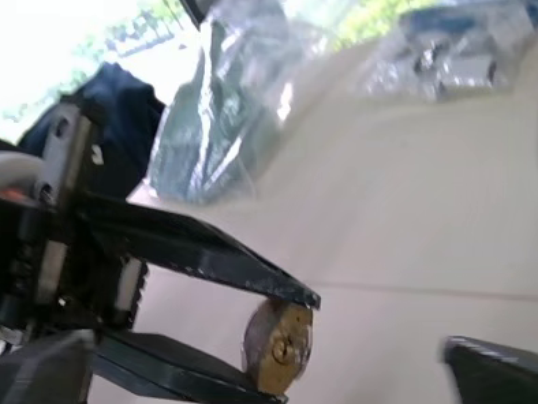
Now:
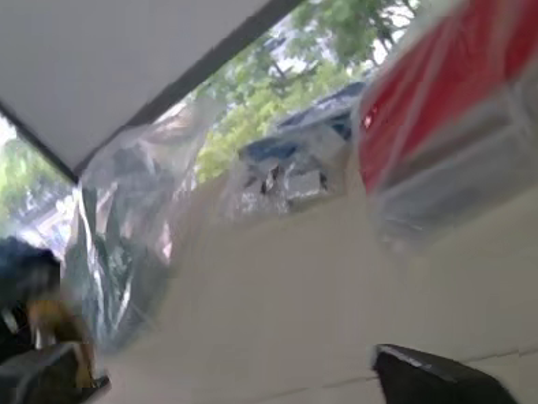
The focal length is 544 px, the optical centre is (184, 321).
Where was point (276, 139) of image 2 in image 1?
[450, 10]
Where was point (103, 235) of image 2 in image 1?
[222, 78]
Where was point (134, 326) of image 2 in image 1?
[232, 184]
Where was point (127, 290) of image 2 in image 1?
[236, 144]
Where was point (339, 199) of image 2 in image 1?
[501, 96]
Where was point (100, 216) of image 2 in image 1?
[224, 56]
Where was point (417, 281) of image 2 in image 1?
out of view
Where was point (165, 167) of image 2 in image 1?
[307, 17]
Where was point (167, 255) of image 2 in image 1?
[281, 117]
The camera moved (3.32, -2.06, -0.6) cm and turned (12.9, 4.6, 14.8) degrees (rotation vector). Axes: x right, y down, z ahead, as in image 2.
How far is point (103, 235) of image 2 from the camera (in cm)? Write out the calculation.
Match in image 1: (222, 78)
Lens distortion: small
Corrected for the turn = (222, 78) rotated by (-12.9, -4.6, -14.8) degrees = (134, 216)
Shift in x = 134 - 103 = 31 px
Pixels from centre = 134 - 184 = -50 px
Depth = (focal length * move right - pixels from centre * move ahead) / shift = (544 * 3.32 - (-50) * (-0.6)) / 31 = (1806.08 - 30) / 31 = 1776.08 / 31 = 57.3 cm
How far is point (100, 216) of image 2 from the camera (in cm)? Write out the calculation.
Match in image 1: (224, 56)
Lens distortion: small
Corrected for the turn = (224, 56) rotated by (-12.9, -4.6, -14.8) degrees = (130, 197)
Shift in x = 130 - 100 = 30 px
Pixels from centre = 130 - 184 = -54 px
Depth = (focal length * move right - pixels from centre * move ahead) / shift = (544 * 3.32 - (-54) * (-0.6)) / 30 = (1806.08 - 32.4) / 30 = 1773.68 / 30 = 59.1 cm
